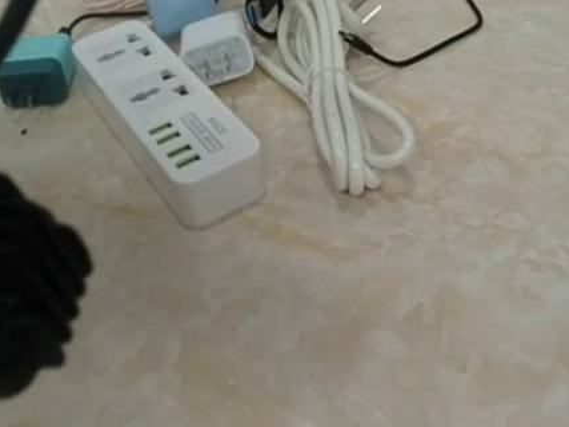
After a left-right flip of the picture, where would the white plug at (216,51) sit relative to the teal adapter: right or left?

left

Which direction of camera yaw, right or left, would bring the teal adapter closer to the middle of the image?

left

Suppose you tipped the photo onto its side so its top edge faced right. Which of the white plug or the white power strip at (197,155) would sit nearer the right edge?

the white plug

Pushing it toward the image centre, which direction does the white power strip go: left or right?

right

